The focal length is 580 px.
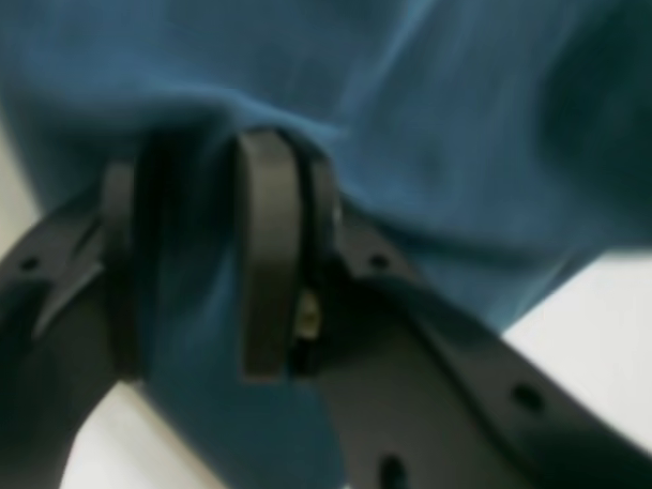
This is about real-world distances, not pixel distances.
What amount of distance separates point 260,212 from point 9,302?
3.8cm

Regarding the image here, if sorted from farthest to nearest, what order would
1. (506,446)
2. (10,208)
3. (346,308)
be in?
(10,208) → (346,308) → (506,446)

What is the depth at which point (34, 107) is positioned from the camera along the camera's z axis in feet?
0.331

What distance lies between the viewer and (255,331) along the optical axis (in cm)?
9.4

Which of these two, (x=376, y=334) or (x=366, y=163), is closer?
(x=376, y=334)

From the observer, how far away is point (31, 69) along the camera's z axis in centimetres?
10.0

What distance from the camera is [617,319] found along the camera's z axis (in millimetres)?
203

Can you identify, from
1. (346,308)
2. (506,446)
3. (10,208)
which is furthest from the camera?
(10,208)

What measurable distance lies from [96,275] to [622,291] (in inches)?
6.81

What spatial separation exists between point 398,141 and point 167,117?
5.7cm

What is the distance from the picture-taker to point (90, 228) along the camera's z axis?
0.288ft

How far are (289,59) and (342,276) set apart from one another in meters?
0.060

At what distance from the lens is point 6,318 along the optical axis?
6.7cm

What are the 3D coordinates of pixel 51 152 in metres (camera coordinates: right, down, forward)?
(-0.053, -0.018, 0.104)

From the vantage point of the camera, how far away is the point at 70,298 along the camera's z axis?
2.97 inches

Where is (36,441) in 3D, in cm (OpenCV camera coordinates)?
(-3.9, 2.7, 7.5)

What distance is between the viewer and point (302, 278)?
3.69 inches

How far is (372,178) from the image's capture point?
13.8cm

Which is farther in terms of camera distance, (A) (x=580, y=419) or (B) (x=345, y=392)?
(B) (x=345, y=392)

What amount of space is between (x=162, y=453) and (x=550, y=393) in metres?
0.108

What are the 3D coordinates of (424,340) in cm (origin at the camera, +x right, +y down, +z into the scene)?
(1.1, 1.1, 7.3)
